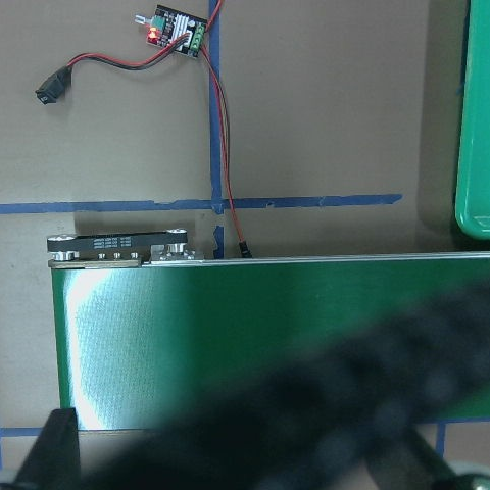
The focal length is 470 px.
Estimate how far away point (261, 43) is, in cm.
45.3
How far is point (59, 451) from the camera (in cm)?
12.5
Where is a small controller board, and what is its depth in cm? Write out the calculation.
Position in the image: (168, 25)
Edges: (136, 18), (202, 39)
Span in pixels = √((202 - 136)² + (39 - 18)²) = 69 px
Physical span ≈ 6.6 cm
Distance from the camera = focal length · physical span / span in pixels = 470 · 6.6 / 69 = 45.0 cm
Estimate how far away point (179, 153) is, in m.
0.468
